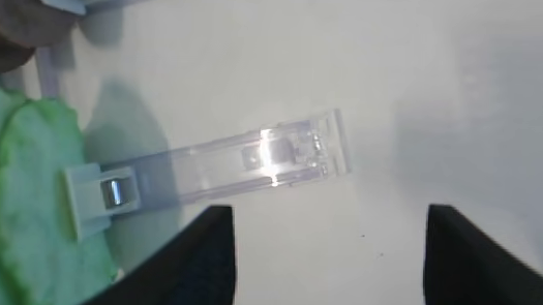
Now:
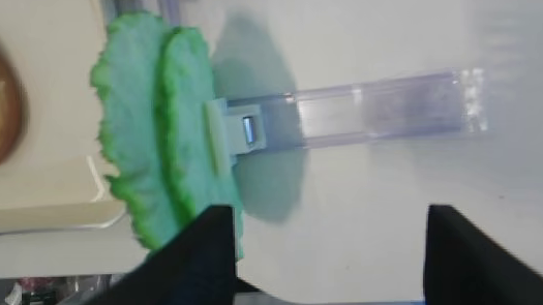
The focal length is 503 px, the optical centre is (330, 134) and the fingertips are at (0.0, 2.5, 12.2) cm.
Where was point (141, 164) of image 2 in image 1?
out of view
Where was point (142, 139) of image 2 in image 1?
out of view
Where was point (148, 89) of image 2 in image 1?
out of view
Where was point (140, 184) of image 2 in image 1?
out of view
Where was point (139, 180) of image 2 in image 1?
out of view
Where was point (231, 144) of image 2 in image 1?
[82, 208]
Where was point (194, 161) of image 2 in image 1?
[30, 229]
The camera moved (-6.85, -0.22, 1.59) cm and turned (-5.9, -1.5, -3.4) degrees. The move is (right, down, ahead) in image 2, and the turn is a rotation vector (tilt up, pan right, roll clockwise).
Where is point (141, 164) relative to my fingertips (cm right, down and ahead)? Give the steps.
Same point in image 1: out of view, so can't triangulate
Depth by eye ≈ 18.0 cm
Right of the camera = (x − centre x) × depth / focal length = (141 − 330) × 18.0 / 503 = -6.8 cm
Down from the camera = (y − centre y) × depth / focal length = (164 − 134) × 18.0 / 503 = 1.1 cm
Offset = (right, down, depth) − fingertips = (-6.8, 1.1, 18.0) − (0.0, 2.5, 12.2) = (-6.8, -1.4, 5.8) cm
Between the fingers? no
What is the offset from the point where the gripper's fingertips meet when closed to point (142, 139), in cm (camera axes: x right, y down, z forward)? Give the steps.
Same point in image 1: out of view, so can't triangulate
Depth by eye ≈ 18.5 cm
Right of the camera = (x − centre x) × depth / focal length = (142 − 330) × 18.5 / 503 = -6.9 cm
Down from the camera = (y − centre y) × depth / focal length = (139 − 134) × 18.5 / 503 = 0.2 cm
Offset = (right, down, depth) − fingertips = (-6.9, 0.2, 18.5) − (0.0, 2.5, 12.2) = (-6.9, -2.3, 6.3) cm
Between the fingers? no
